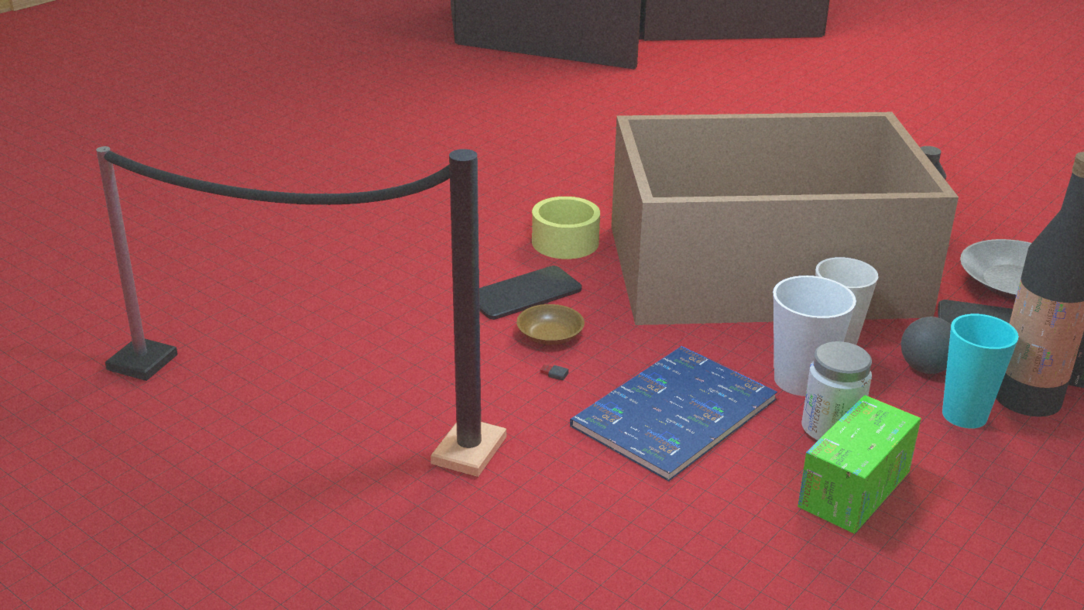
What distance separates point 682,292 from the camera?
153.8 cm

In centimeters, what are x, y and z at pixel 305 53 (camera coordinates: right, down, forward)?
(-44.6, -47.5, 235.8)

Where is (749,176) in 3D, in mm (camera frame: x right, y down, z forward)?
(288, -178, 1737)

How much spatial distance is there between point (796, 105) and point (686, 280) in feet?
2.50

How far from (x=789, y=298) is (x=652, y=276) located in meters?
0.17

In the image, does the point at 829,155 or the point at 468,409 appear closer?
the point at 468,409

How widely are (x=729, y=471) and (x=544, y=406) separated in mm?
224

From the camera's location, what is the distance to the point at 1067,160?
1.99 metres

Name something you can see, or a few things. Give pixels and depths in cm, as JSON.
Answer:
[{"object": "phone", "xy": [526, 292], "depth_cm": 160.7}]

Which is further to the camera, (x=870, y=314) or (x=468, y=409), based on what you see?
(x=870, y=314)

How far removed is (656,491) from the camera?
128.7cm

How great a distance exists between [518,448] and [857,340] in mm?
458

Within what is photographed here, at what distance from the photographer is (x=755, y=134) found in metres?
1.70

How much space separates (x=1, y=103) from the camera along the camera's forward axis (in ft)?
6.99

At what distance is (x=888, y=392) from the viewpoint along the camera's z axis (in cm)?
144.3

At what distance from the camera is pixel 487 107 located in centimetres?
214.4

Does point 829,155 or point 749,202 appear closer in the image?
point 749,202

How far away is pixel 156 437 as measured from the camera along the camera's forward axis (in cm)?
135.1
